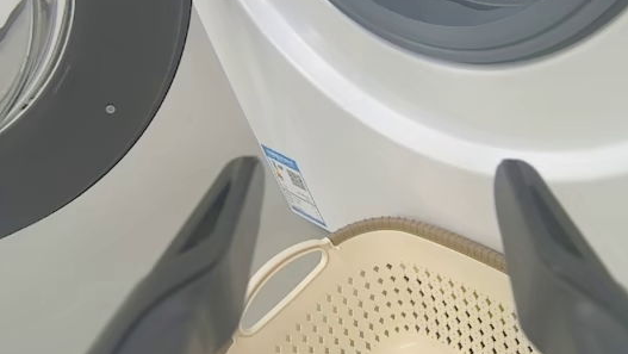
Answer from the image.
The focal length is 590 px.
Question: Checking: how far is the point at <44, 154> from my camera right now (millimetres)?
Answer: ~495 millimetres.

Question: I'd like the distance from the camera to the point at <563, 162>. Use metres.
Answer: ~0.360 metres.

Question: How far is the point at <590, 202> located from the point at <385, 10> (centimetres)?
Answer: ~19.2 centimetres.

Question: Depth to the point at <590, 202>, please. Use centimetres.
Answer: ~34.8 centimetres.

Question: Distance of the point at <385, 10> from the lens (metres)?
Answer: ~0.413 metres.

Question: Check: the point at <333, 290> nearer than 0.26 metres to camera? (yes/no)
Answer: No.

